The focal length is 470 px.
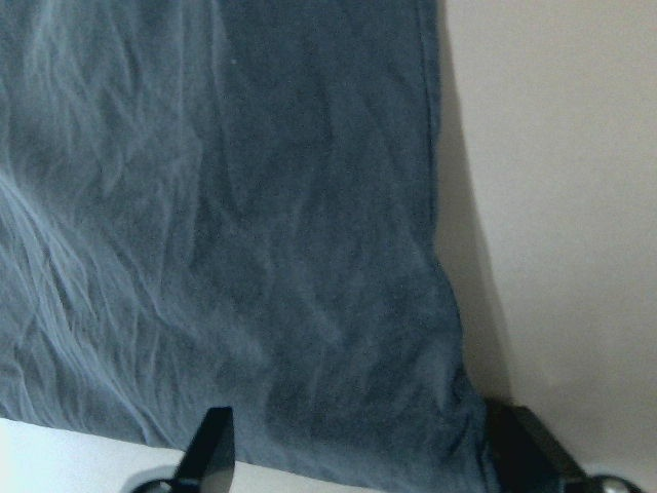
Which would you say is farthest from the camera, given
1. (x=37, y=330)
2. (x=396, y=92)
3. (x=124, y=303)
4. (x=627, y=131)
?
(x=37, y=330)

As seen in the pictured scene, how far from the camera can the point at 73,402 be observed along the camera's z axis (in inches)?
8.82

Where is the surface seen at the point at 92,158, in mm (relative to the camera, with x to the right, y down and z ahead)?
(-102, -37, 205)

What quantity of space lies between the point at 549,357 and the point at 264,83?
0.402 ft

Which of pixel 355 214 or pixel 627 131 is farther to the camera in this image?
pixel 355 214

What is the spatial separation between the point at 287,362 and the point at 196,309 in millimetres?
41

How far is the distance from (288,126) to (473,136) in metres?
0.059

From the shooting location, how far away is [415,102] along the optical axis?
0.468 ft

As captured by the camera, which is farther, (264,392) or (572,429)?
(264,392)

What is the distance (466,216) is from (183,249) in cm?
10.4

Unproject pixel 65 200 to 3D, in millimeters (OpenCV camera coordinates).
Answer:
(-117, -19, 209)

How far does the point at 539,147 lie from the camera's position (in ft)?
0.426

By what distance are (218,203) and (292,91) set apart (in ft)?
0.156

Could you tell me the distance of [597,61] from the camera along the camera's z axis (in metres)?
0.122

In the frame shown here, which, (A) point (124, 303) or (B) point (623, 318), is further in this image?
(A) point (124, 303)

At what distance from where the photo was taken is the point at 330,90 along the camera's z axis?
5.97 inches

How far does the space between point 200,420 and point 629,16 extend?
18.7cm

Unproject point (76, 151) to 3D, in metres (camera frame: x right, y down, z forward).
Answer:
(-0.112, -0.041, 0.209)

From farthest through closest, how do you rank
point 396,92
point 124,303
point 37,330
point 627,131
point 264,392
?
point 37,330
point 124,303
point 264,392
point 396,92
point 627,131

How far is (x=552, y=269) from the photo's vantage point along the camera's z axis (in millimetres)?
130

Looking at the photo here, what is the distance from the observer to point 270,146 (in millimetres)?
160

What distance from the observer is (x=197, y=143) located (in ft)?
0.566

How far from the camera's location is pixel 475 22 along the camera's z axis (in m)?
0.135
